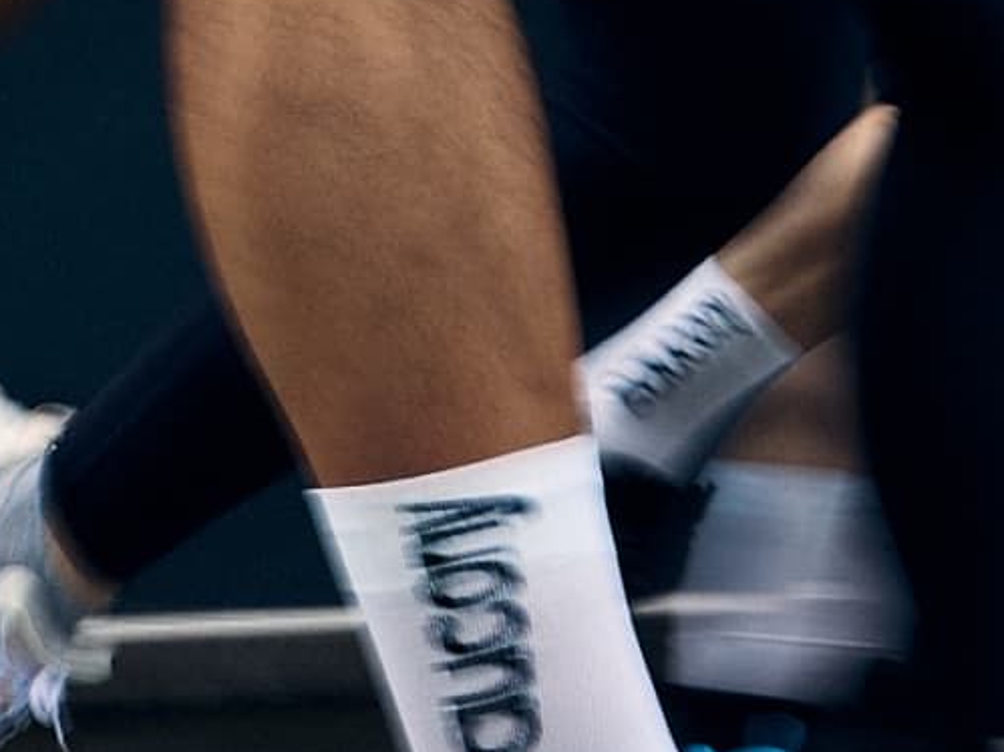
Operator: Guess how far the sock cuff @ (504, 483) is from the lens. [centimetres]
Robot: 173.1cm
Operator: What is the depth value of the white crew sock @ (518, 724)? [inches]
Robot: 68.4in
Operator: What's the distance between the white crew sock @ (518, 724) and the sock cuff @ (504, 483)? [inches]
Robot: 3.0in
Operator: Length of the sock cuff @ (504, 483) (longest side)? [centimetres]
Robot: 9.2cm
